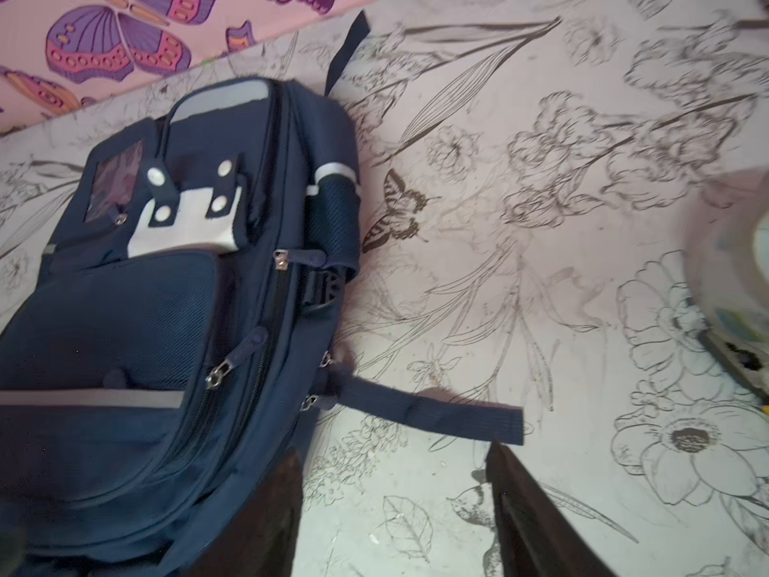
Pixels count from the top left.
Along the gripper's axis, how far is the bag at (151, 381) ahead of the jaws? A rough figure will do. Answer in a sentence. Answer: Projected onto the approach axis, the distance from the fingertips to the bag at (151, 381) comes to 0.11m.
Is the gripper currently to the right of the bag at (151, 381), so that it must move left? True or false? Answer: True.
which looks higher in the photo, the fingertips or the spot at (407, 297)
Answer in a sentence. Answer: In the photo, the spot at (407, 297) appears higher than the fingertips.
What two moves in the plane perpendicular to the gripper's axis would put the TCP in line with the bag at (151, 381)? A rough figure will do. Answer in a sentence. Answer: To line the gripper up with the bag at (151, 381) in its own frame, it should move 0.17m to the left and 0.07m down.
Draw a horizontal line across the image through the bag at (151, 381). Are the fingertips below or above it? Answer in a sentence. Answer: In the image, the fingertips are below the bag at (151, 381).
